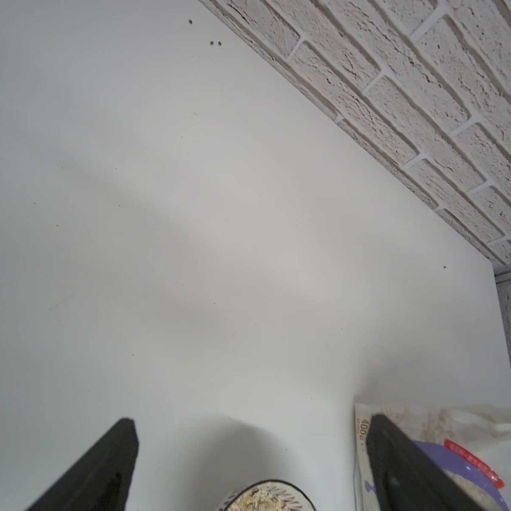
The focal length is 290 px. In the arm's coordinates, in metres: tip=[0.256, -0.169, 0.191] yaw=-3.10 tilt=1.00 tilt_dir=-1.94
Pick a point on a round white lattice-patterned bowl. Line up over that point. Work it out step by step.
Round white lattice-patterned bowl: pixel (291, 495)
Going straight down, the gripper lands at: (142, 407)
Error right in the image: about 0.112 m
Error up in the image: about -0.060 m
Image right, in the arm's axes = (cos(yaw), sin(yaw)) = (cos(-3.10), sin(-3.10)) = (-0.999, -0.042)
Image up, in the arm's axes = (-sin(yaw), cos(yaw)) = (0.042, -0.999)
Move = error right * image right + error up * image up = 0.112 * (-0.999, -0.042) + (-0.060) * (0.042, -0.999) = (-0.114, 0.055) m
Goal = tip + move = (0.256, -0.169) + (-0.114, 0.055) = (0.142, -0.114) m
Length of the move = sqrt((-0.114)^2 + 0.055^2) = 0.127 m
Lined up before the move (within 0.02 m)? 0.127 >= 0.02, so no
